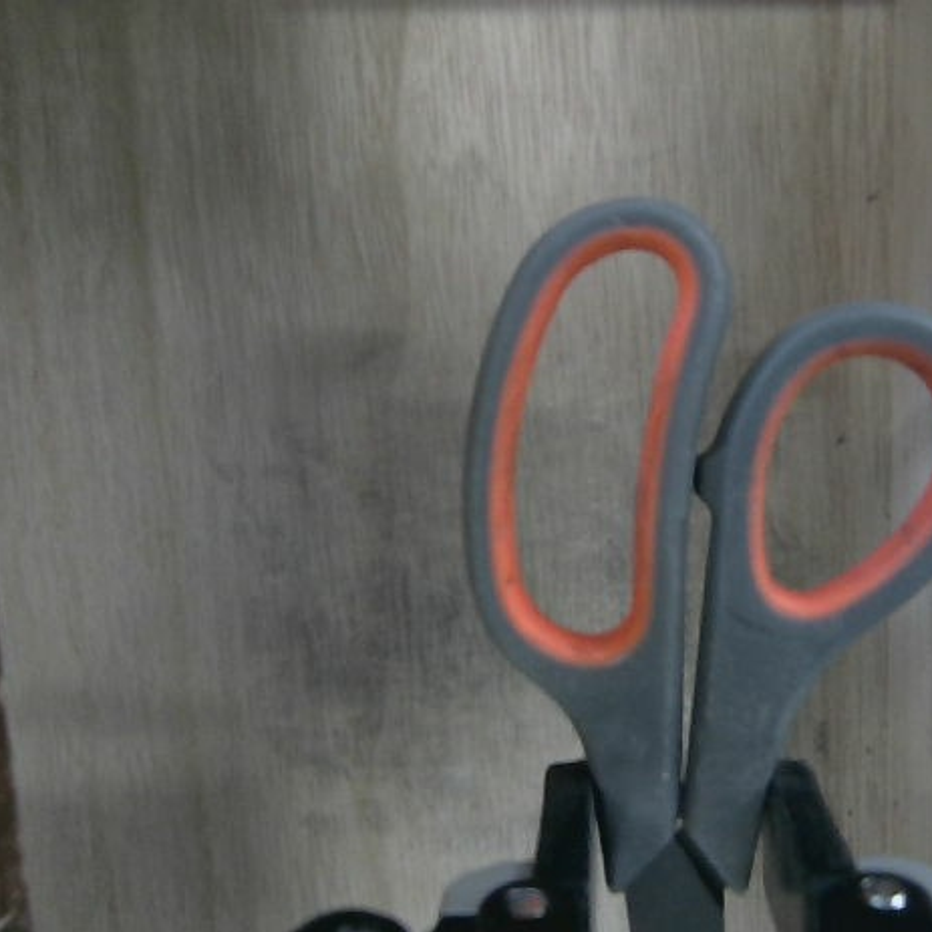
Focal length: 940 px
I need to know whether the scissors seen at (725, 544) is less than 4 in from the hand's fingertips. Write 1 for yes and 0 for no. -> 1
